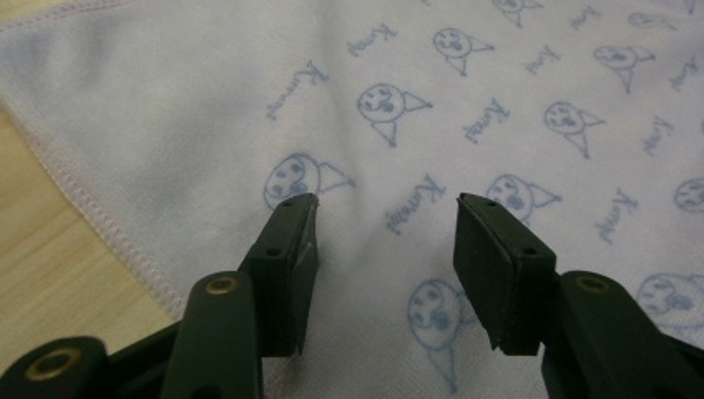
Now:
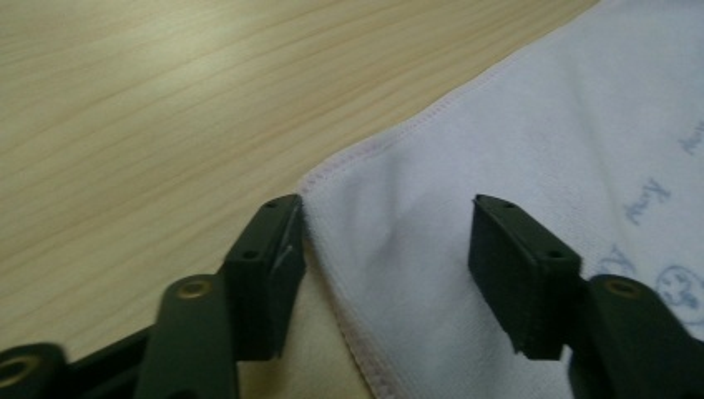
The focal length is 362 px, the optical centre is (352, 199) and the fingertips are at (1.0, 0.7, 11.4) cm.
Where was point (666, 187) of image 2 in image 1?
[394, 29]
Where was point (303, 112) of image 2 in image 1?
out of view
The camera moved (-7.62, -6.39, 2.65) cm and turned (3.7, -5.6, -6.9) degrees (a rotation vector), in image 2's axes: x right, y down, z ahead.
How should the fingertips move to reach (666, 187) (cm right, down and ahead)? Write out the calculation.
Match in image 1: (394, 29)
Lens distortion: small
With the camera's turn undone = (394, 29) rotated by (-3.7, 5.6, 6.9) degrees = (447, 62)
Disparity in x = 447 − 666 = -219 px
Pixels from centre = 447 − 352 = 95 px
Depth = (focal length × move right − pixels from centre × move ahead) ÷ disparity = (362 × (-7.62) − 95 × 2.65) ÷ (-219) = (-2758.44 − 251.75) ÷ (-219) = -3010.19 ÷ (-219) = 13.7 cm
Right of the camera = (x − centre x) × depth ÷ focal length = (666 − 352) × 13.7 ÷ 362 = 11.9 cm
Down from the camera = (y − centre y) × depth ÷ focal length = (187 − 199) × 13.7 ÷ 362 = -0.5 cm
Offset = (right, down, depth) − fingertips = (11.9, -0.5, 13.7) − (1.0, 0.7, 11.4) = (10.9, -1.2, 2.3) cm
Is that point where the fingertips would close? no
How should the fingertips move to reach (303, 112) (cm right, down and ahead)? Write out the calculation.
Match in image 1: out of view, so can't triangulate
Depth ≈ 13.9 cm
Right of the camera = (x − centre x) × depth ÷ focal length = (303 − 352) × 13.9 ÷ 362 = -1.9 cm
Down from the camera = (y − centre y) × depth ÷ focal length = (112 − 199) × 13.9 ÷ 362 = -3.3 cm
Offset = (right, down, depth) − fingertips = (-1.9, -3.3, 13.9) − (1.0, 0.7, 11.4) = (-2.9, -4.0, 2.5) cm
Is that point where the fingertips would close? no
